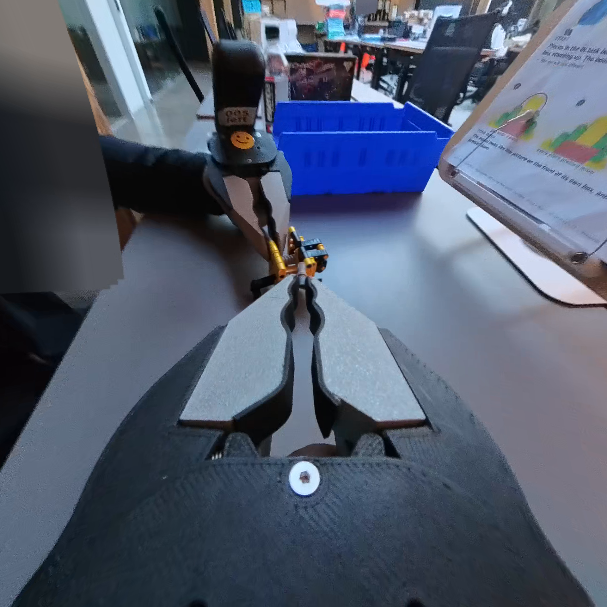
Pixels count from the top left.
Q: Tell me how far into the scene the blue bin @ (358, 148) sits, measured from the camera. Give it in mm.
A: 407 mm
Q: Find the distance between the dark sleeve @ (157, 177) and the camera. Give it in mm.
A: 381 mm
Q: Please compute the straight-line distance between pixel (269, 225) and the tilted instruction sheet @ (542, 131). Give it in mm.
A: 331 mm
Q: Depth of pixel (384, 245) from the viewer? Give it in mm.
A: 371 mm
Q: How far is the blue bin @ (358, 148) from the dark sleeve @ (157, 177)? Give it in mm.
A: 312 mm
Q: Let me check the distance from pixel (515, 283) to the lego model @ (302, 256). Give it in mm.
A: 278 mm
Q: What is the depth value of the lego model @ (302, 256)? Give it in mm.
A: 254 mm
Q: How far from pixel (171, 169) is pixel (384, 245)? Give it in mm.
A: 333 mm
